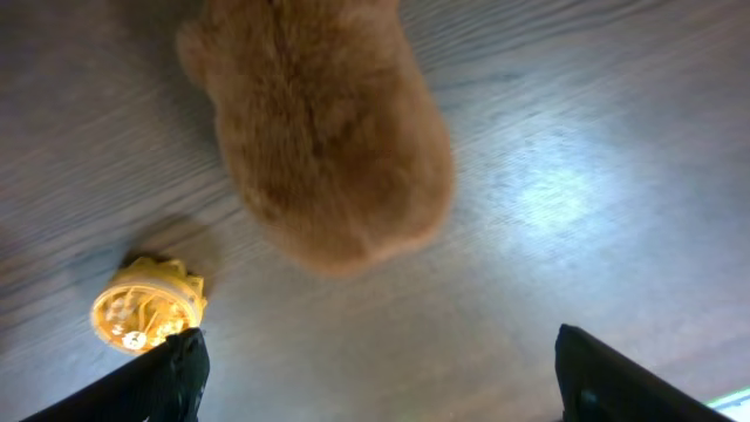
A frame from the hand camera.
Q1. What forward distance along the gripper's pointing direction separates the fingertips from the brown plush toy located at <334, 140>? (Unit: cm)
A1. ~4.5 centimeters

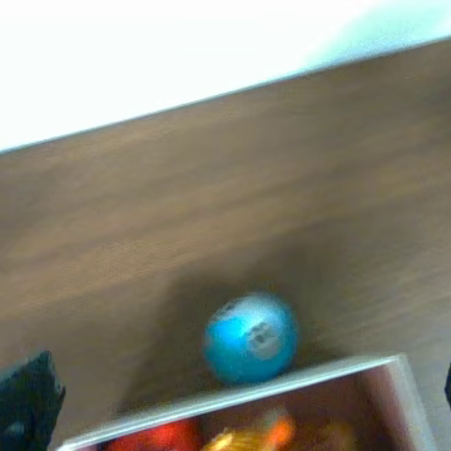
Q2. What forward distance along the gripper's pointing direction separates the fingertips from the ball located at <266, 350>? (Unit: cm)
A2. ~13.9 centimeters

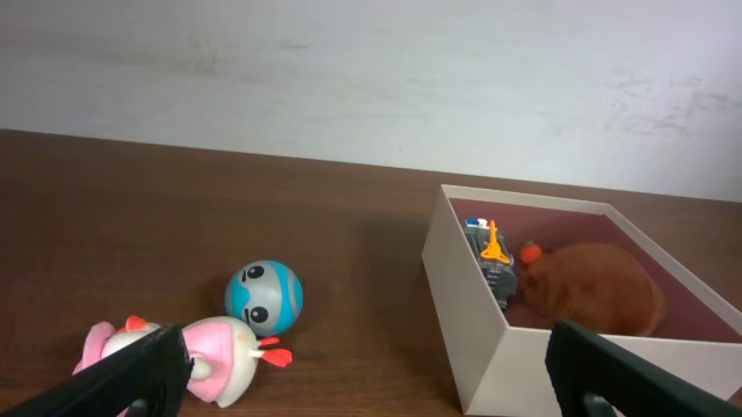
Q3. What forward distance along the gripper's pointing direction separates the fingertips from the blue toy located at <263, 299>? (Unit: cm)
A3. ~14.3 centimeters

